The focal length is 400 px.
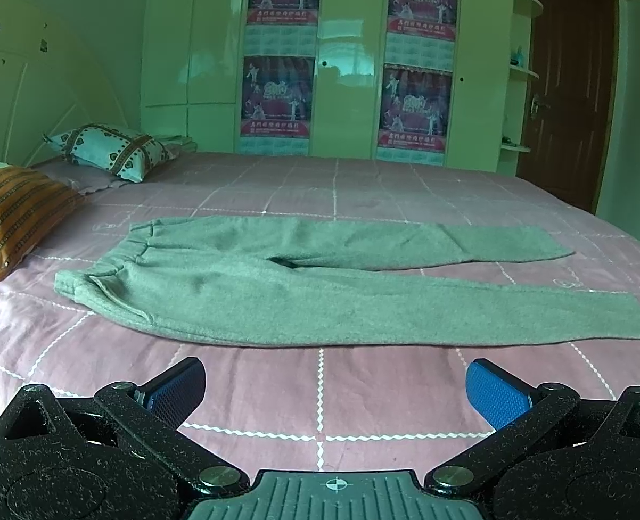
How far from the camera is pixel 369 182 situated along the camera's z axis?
1179 mm

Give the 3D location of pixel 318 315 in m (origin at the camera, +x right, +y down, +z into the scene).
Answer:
(-0.002, 0.066, 0.468)

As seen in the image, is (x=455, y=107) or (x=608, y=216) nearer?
(x=455, y=107)

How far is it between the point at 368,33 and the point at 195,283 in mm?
1872

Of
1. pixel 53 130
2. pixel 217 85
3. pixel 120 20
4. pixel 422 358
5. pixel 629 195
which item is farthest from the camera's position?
pixel 629 195

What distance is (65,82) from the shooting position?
3.961 ft

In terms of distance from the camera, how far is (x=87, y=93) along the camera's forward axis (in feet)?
4.505

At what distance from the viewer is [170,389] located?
10.9 cm

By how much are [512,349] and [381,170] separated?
105.7cm

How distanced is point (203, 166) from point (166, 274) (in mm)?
862

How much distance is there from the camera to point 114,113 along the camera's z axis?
5.372ft

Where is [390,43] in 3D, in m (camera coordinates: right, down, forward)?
(0.361, -1.156, 1.889)

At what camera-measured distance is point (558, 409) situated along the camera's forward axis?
78 mm

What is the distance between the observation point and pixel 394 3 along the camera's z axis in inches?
70.67

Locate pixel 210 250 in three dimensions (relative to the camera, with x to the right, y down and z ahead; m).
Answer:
(-0.179, -0.016, 0.638)

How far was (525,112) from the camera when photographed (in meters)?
2.404

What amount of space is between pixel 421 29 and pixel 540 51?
1098 millimetres

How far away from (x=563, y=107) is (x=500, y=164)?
734 millimetres

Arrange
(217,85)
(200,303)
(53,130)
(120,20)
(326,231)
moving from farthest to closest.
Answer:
(217,85), (120,20), (53,130), (326,231), (200,303)

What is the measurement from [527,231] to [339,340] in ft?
2.064

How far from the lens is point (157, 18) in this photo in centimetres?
180.7

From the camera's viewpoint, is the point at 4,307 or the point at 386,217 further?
the point at 386,217

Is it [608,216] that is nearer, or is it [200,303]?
[200,303]
